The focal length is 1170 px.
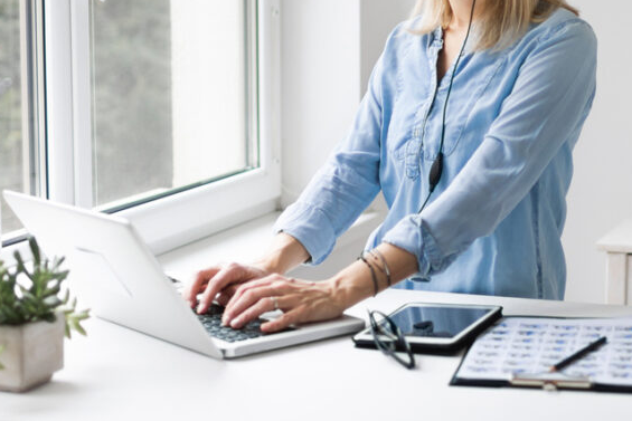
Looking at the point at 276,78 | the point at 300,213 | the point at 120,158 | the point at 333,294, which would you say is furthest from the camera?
the point at 276,78

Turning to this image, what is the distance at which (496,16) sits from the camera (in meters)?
1.68

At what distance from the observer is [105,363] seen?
1.30m

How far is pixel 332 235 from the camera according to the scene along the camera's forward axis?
176 centimetres

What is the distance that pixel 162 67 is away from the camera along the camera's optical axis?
2224mm

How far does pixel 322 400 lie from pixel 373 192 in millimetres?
727

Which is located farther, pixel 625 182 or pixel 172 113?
pixel 625 182

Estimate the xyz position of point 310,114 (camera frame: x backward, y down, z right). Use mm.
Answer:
(-2649, -218, -12)

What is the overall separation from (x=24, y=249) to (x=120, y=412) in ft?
2.40

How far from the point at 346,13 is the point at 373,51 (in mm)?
123

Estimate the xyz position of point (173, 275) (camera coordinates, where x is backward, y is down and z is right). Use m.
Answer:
(-1.76, 0.10, -0.21)

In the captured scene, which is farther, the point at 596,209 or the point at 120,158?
the point at 596,209

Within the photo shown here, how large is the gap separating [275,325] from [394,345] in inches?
5.7

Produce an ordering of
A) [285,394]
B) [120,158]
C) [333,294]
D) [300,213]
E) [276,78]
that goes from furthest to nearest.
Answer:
[276,78] → [120,158] → [300,213] → [333,294] → [285,394]

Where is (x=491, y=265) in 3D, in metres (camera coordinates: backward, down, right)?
(-1.65, 0.08, 0.25)

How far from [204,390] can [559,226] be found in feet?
2.40

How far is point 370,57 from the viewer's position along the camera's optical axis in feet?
8.64

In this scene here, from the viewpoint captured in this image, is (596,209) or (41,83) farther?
(596,209)

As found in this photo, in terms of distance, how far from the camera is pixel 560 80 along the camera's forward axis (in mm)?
1560

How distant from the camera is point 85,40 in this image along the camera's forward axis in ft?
6.34

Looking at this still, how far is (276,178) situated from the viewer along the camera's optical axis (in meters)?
2.66

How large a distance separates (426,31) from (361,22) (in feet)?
2.63

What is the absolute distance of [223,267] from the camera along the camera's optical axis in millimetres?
1497
